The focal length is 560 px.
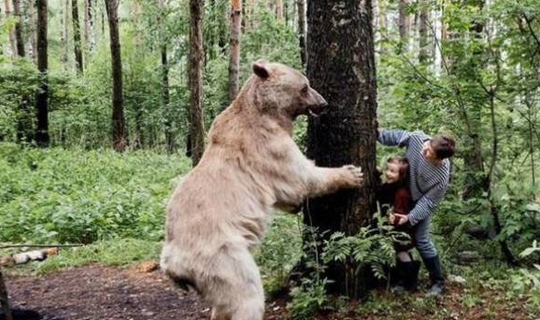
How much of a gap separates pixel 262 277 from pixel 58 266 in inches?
144

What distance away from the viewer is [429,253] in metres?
5.57

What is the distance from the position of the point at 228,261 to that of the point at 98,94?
75.8 ft

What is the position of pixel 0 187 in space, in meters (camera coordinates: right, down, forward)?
(-6.08, 0.61, 12.68)

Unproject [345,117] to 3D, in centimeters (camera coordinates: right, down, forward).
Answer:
(69, -38, 513)

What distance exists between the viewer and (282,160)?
4946mm

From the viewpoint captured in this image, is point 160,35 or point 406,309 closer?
point 406,309

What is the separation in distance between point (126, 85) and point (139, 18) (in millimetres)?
5725

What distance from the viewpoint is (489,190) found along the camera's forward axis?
653 cm

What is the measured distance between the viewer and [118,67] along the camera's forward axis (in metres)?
19.8

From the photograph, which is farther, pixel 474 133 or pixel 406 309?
pixel 474 133

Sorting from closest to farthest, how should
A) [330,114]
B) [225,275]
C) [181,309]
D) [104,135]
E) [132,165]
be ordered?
[225,275] < [330,114] < [181,309] < [132,165] < [104,135]

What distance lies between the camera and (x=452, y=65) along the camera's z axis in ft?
23.1

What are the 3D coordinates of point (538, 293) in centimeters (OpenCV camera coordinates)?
(175, 87, 366)

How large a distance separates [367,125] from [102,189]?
886 centimetres

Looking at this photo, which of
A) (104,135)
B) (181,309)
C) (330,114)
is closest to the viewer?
(330,114)

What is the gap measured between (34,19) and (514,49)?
126 feet

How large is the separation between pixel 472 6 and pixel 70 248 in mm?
7057

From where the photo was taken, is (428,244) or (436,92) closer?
(428,244)

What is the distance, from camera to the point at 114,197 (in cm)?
1116

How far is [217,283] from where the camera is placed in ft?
14.3

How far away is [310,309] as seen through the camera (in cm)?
495

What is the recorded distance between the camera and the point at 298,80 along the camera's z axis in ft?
16.9
